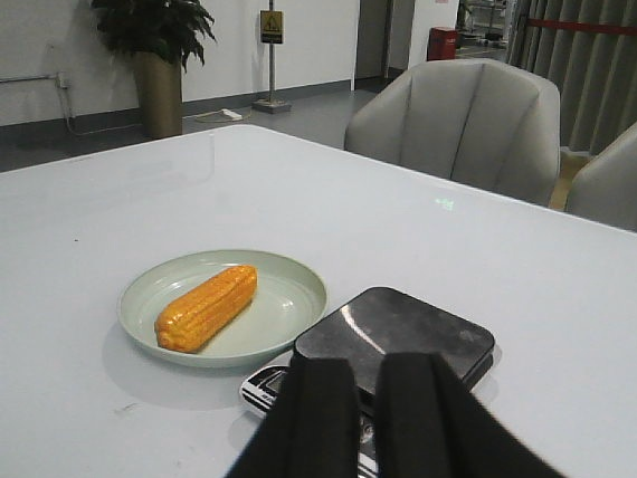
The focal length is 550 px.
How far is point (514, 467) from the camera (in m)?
0.075
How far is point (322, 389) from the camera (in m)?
0.104
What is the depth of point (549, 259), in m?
0.726
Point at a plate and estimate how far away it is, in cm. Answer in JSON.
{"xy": [288, 303], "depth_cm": 57.2}
